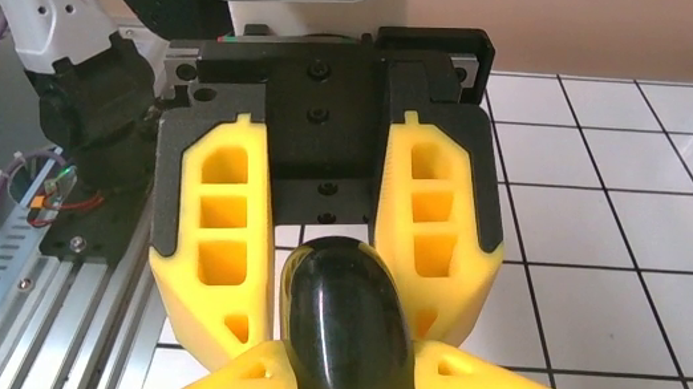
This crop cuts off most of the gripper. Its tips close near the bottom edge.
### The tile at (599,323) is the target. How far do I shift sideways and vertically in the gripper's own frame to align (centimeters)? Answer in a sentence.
To line the gripper up with the tile at (599,323) in its own frame, it should move 20.5 centimeters to the right and 21.9 centimeters down.

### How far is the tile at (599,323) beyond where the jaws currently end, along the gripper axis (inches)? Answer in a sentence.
In the gripper's forward direction, the gap from the tips to the tile at (599,323) measures 10.3 inches.

